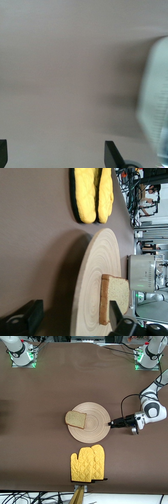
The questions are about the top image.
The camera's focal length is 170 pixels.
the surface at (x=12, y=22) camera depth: 42.0cm
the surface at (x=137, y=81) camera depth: 45.5cm
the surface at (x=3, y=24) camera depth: 42.2cm
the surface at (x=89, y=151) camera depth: 53.7cm
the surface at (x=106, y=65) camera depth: 44.6cm
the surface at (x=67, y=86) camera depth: 47.0cm
